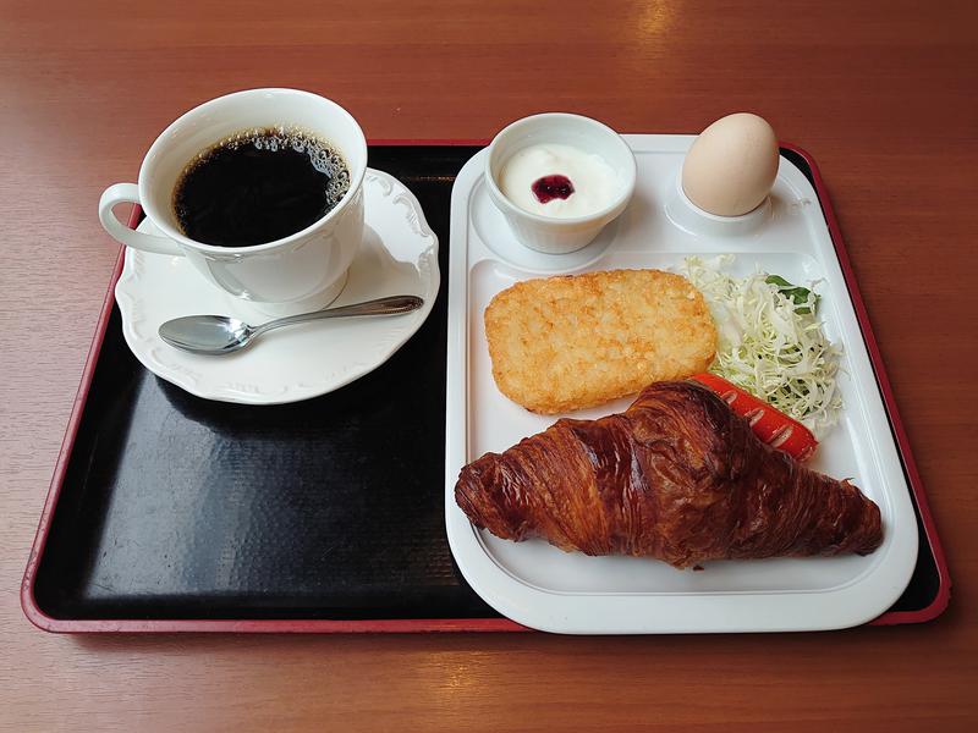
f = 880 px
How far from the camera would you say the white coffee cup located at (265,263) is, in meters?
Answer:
0.37 meters
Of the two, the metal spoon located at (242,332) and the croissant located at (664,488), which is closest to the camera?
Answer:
the croissant
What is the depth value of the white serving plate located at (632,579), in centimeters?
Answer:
38 centimeters
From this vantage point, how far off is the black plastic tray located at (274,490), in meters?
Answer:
0.40 meters
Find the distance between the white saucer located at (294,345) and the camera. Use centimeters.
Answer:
41 centimeters
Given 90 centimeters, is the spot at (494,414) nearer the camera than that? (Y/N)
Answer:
Y
